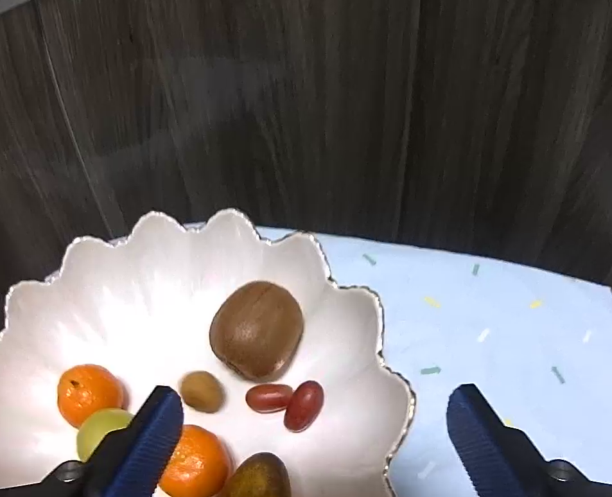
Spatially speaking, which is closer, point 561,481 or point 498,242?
point 561,481

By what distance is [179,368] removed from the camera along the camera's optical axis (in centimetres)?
26.1

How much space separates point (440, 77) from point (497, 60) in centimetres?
10.3

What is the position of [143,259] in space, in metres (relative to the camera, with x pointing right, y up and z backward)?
(-0.122, -0.007, -0.281)

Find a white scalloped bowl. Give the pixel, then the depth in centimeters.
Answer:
(128, 282), 28.0 centimeters

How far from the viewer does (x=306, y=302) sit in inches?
9.97

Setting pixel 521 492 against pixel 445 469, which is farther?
pixel 445 469

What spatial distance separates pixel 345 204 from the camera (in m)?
0.604

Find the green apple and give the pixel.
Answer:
[99, 429]

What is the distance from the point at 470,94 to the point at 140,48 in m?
0.374

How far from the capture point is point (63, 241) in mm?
418

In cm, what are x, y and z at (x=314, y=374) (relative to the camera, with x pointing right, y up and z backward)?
(0.5, -8.0, -24.3)

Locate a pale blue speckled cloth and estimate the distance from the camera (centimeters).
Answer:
(501, 352), 26.0 centimeters

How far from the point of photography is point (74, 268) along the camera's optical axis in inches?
10.29

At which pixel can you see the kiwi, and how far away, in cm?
(257, 330), 22.9 cm

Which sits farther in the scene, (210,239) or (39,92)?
(39,92)

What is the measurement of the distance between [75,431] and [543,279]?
39.7cm

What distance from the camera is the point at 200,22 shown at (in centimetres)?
35.1

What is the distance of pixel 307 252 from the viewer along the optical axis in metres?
0.253

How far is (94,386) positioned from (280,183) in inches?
14.65

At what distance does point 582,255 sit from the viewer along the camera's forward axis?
348mm
